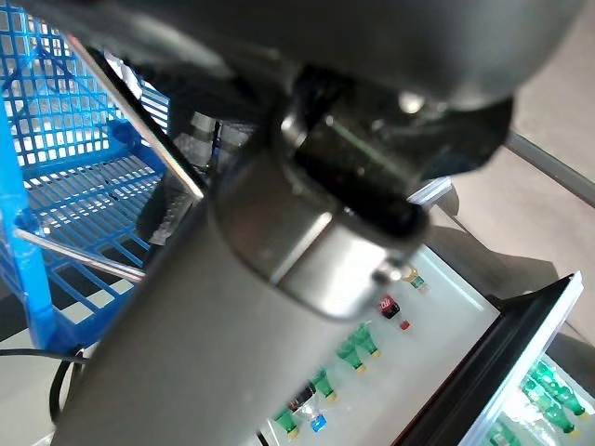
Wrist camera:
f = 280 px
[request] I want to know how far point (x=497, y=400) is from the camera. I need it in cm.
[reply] 51cm.
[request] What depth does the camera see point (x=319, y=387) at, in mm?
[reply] 715mm.
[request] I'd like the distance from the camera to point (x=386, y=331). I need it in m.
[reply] 0.83m.
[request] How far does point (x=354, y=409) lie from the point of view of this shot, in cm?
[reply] 71cm.
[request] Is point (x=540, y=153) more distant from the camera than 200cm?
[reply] Nope.
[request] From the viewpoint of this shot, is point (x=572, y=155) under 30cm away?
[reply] Nope.
